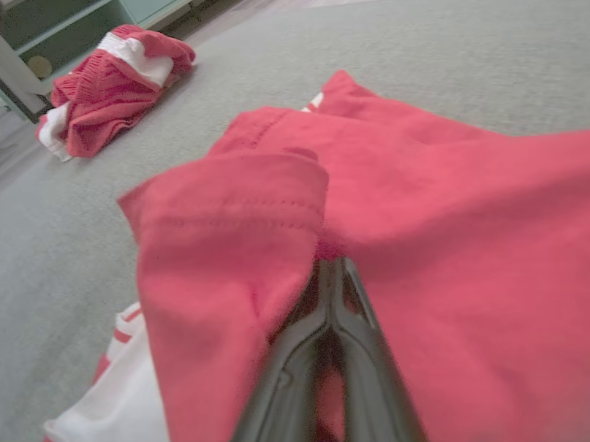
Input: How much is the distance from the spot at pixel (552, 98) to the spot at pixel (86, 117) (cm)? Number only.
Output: 33.0
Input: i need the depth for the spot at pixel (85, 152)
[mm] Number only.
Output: 315
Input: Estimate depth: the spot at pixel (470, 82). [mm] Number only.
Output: 177
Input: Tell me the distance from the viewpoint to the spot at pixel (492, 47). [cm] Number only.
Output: 19.4
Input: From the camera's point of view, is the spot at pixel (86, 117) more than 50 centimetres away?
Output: no
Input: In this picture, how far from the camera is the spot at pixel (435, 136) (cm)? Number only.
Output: 13.1
